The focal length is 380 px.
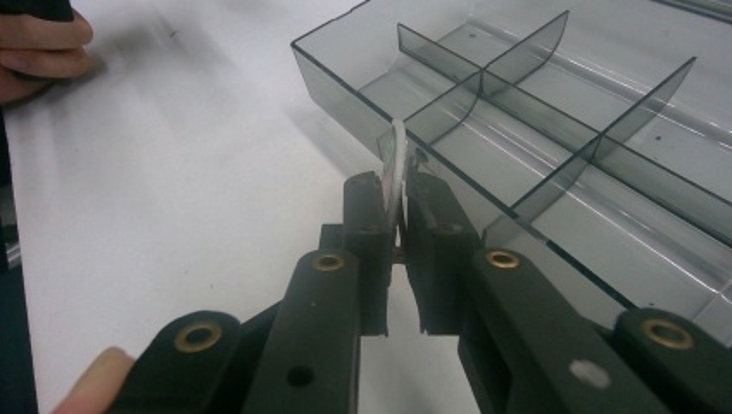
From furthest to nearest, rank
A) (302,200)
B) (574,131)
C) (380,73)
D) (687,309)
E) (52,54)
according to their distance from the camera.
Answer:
(52,54), (380,73), (302,200), (574,131), (687,309)

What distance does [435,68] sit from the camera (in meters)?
0.196

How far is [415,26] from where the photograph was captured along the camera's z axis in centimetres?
20.8

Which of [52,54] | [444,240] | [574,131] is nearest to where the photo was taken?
[444,240]

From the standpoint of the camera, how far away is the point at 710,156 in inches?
5.95

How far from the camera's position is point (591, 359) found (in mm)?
48

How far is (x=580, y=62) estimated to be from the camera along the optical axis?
0.193 meters

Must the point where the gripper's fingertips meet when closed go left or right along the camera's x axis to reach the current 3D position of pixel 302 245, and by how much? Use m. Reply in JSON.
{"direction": "left", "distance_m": 0.036}

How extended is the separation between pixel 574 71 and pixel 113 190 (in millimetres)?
253

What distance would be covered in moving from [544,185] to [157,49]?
28.8 cm

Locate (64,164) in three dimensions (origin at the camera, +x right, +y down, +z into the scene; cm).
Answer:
(-18.0, -2.6, 22.4)

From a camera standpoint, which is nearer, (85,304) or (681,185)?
(681,185)

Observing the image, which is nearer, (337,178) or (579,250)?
(579,250)

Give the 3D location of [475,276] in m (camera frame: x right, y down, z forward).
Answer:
(0.020, 0.013, 0.068)

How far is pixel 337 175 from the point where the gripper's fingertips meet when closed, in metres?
0.077

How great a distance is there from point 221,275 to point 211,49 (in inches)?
7.29

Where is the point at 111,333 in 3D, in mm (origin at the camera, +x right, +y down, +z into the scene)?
(-105, 52, 155)

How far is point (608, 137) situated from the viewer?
138 millimetres

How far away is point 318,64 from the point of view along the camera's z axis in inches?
6.27

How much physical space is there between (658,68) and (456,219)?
6.17 inches

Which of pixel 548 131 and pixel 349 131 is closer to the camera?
pixel 548 131

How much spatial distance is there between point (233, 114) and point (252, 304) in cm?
12.2

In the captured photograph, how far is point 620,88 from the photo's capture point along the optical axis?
178 mm

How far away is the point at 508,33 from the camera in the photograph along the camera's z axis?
0.718 ft

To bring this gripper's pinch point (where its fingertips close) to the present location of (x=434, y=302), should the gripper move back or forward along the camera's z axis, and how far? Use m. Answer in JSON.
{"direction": "back", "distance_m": 0.033}

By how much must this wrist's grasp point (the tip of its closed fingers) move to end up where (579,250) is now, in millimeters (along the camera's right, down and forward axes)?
(71, 8, 26)

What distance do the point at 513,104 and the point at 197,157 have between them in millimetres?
164
